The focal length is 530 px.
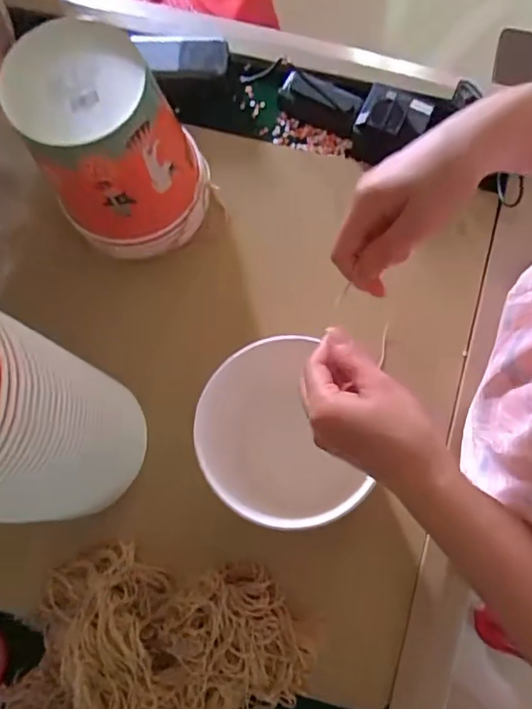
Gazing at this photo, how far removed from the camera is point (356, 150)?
0.674 metres

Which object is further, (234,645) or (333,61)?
(333,61)

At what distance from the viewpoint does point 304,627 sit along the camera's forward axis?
507 millimetres

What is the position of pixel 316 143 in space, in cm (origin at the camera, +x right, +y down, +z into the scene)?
(6.9, -25.5, 68.7)

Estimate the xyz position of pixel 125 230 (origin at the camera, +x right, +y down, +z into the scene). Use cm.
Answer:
(-14.6, -12.7, 61.1)

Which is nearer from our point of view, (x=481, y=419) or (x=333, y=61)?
(x=481, y=419)

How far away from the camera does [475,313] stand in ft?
1.916

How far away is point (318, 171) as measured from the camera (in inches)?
26.80

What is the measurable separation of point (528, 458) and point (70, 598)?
42.8 centimetres

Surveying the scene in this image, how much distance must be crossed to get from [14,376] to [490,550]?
33.0 centimetres

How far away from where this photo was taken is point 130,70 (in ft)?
1.732

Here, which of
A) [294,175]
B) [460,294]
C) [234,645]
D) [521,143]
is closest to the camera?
[521,143]

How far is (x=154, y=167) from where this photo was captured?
22.13 inches

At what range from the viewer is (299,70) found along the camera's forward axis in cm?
69.4

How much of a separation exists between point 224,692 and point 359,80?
0.715 meters

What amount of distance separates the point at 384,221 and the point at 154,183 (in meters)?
0.311

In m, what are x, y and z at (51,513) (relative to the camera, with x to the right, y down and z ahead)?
(-0.200, 0.155, 0.512)

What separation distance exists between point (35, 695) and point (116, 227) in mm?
482

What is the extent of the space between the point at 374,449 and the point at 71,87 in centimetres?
44.0

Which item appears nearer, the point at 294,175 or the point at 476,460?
the point at 476,460

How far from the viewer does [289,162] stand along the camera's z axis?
2.238 feet

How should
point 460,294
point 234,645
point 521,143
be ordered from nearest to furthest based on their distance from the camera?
1. point 521,143
2. point 234,645
3. point 460,294

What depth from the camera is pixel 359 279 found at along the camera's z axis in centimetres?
36.0
